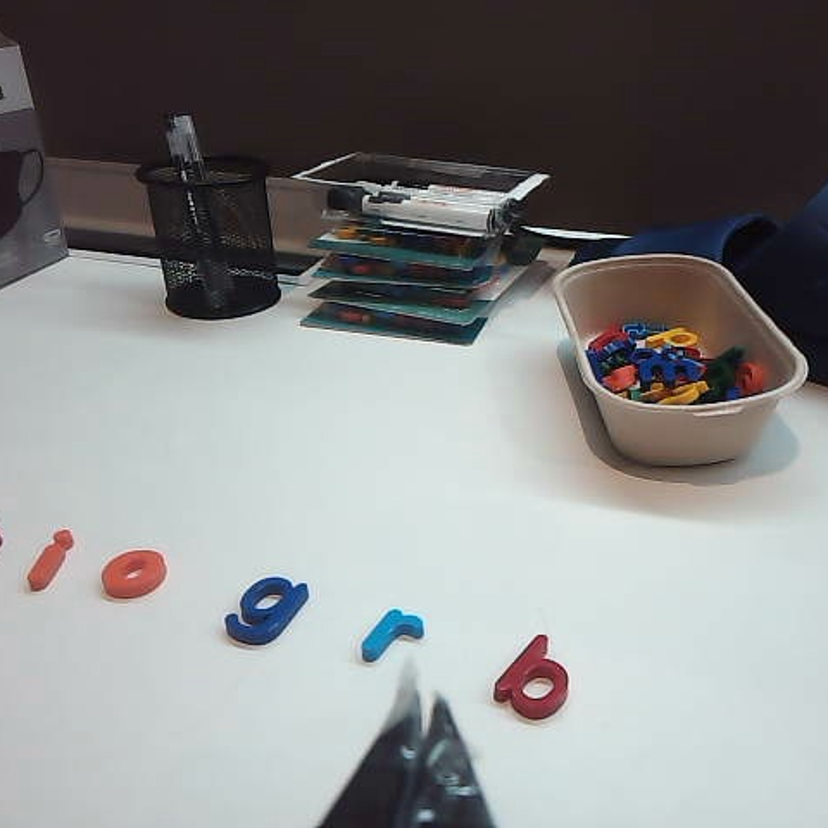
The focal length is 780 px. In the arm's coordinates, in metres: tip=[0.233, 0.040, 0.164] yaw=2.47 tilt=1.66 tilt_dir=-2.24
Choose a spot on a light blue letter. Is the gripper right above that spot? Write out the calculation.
Light blue letter: at (392, 633)
Where the gripper would land: below the picture
Error right in the picture ≈ -0.033 m
Error up in the picture ≈ 0.165 m
Picture right, in the arm's axes = (cos(yaw), sin(yaw)) = (cos(2.47), sin(2.47)) = (-0.783, 0.622)
Picture up, in the arm's axes = (-sin(yaw), cos(yaw)) = (-0.622, -0.783)
Move = error right × picture right + error up × picture up = -0.033 × (-0.783, 0.622) + 0.165 × (-0.622, -0.783) = (-0.077, -0.150) m
Target = tip + move = (0.233, 0.040) + (-0.077, -0.150) = (0.156, -0.110) m
Length of the move = √((-0.077)² + (-0.150)²) = 0.169 m
Lined up (within 0.02 m)? 0.169 ≥ 0.02, so no
